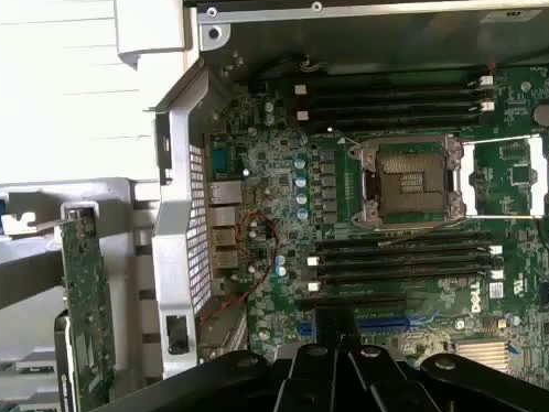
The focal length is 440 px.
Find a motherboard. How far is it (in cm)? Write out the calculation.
Position in the image: (390, 197)
Endpoints: (389, 74), (399, 349)
Span in pixels = √((399 - 389)² + (349 - 74)²) = 275 px
Actual span ≈ 22.8 cm
Distance = focal length · actual span / span in pixels = 440 · 22.8 / 275 = 36.5 cm
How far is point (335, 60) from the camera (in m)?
0.33
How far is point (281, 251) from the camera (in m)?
0.36
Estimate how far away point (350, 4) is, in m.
0.20
